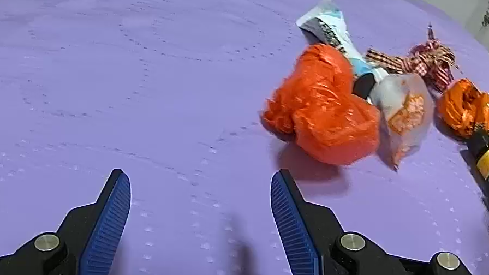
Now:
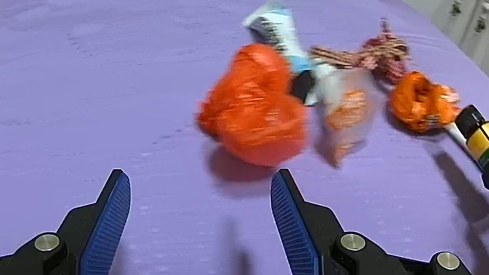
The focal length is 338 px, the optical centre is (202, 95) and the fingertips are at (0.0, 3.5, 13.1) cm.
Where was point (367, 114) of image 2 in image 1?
[424, 119]
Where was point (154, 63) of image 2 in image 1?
[212, 59]
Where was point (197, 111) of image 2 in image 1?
[263, 109]
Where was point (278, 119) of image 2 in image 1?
[353, 119]
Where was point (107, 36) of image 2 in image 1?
[160, 29]
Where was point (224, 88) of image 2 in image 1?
[295, 87]
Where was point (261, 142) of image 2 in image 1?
[340, 142]
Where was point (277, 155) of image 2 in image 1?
[351, 155]
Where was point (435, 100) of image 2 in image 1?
[482, 108]
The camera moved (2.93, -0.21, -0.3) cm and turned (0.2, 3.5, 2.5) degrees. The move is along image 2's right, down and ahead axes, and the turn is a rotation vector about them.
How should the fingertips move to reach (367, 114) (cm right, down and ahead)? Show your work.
Match in image 1: (424, 119)
Lens distortion: too large to triangulate
Depth ≈ 19.9 cm
Right of the camera ≈ 10.6 cm
Down from the camera ≈ 1.2 cm
From the fingertips = (right, down, depth) - fingertips = (10.6, 1.2, 19.9) - (0.0, 3.5, 13.1) = (10.6, -2.3, 6.8) cm
Would closing now pinch that exact spot? no
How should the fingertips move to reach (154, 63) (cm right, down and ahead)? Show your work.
Match in image 1: (212, 59)
Lens distortion: small
With the camera's turn undone = (212, 59) rotated by (-0.2, -3.5, -2.5) degrees = (190, 60)
Disparity in x = 190 - 154 = 36 px
Pixels from centre = 190 - 202 = -12 px
Depth = (focal length · move right - pixels from centre · move ahead) / disparity = (338 · 2.93 - (-12) · (-0.3)) / 36 = (990.34 - 3.6) / 36 = 986.74 / 36 = 27.4 cm
Right of the camera = (x - centre x) · depth / focal length = (154 - 202) · 27.4 / 338 = -3.9 cm
Down from the camera = (y - centre y) · depth / focal length = (63 - 95) · 27.4 / 338 = -2.6 cm
From the fingertips = (right, down, depth) - fingertips = (-3.9, -2.6, 27.4) - (0.0, 3.5, 13.1) = (-3.9, -6.1, 14.3) cm
Would closing now pinch that exact spot? no
